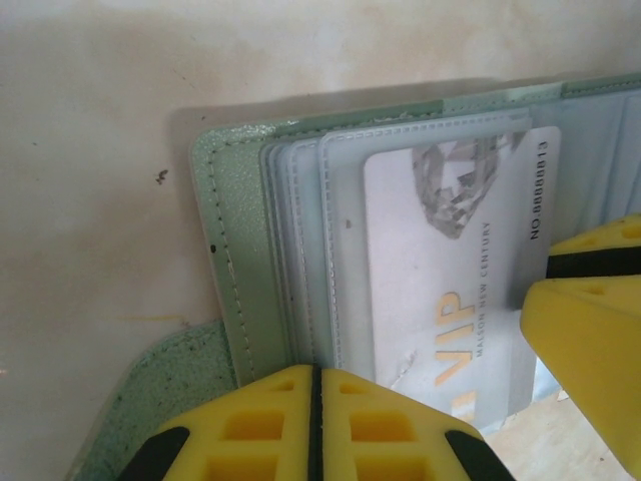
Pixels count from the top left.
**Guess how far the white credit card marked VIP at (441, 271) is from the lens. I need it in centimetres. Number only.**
9.3

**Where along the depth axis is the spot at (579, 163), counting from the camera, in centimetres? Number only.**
10.9

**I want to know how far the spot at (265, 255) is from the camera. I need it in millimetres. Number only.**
83

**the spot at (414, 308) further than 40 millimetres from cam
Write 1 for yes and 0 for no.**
1

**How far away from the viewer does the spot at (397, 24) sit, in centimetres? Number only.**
8.7

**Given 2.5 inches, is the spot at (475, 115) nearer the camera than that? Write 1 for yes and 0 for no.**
0

